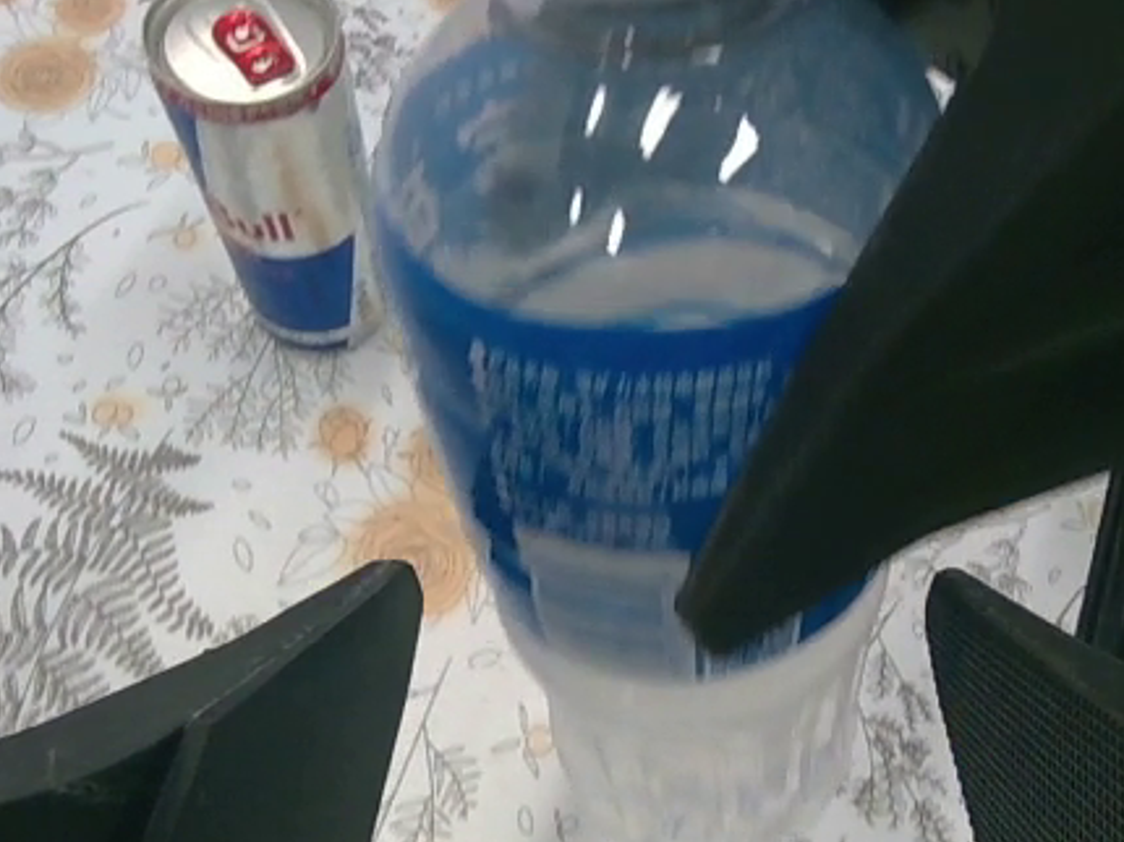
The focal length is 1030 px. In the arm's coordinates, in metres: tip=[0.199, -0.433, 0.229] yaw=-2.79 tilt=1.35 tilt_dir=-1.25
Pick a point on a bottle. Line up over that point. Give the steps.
Bottle: at (646, 152)
Going straight down, the gripper lands at: (665, 588)
Gap right in the image ~ -0.013 m
Gap up in the image ~ 0.012 m
Image right, in the arm's axes = (cos(yaw), sin(yaw)) = (cos(-2.79), sin(-2.79)) = (-0.939, -0.344)
Image up, in the arm's axes = (-sin(yaw), cos(yaw)) = (0.344, -0.939)
Move = gap right * image right + gap up * image up = -0.013 * (-0.939, -0.344) + 0.012 * (0.344, -0.939) = (0.016, -0.007) m
Goal = tip + move = (0.199, -0.433) + (0.016, -0.007) = (0.215, -0.440) m
Length of the move = sqrt(0.016**2 + (-0.007)**2) = 0.017 m
Lined up before moving (within 0.02 m)? 0.017 < 0.02, so yes
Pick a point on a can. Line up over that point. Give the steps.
Can: at (244, 43)
Going straight down, the gripper lands at: (665, 588)
Gap right in the image ~ -0.106 m
Gap up in the image ~ 0.173 m
Image right, in the arm's axes = (cos(yaw), sin(yaw)) = (cos(-2.79), sin(-2.79)) = (-0.939, -0.344)
Image up, in the arm's axes = (-sin(yaw), cos(yaw)) = (0.344, -0.939)
Move = gap right * image right + gap up * image up = -0.106 * (-0.939, -0.344) + 0.173 * (0.344, -0.939) = (0.159, -0.126) m
Goal = tip + move = (0.199, -0.433) + (0.159, -0.126) = (0.358, -0.559) m
Length of the move = sqrt(0.159**2 + (-0.126)**2) = 0.203 m
Lined up before moving (within 0.02 m)? 0.203 >= 0.02, so no
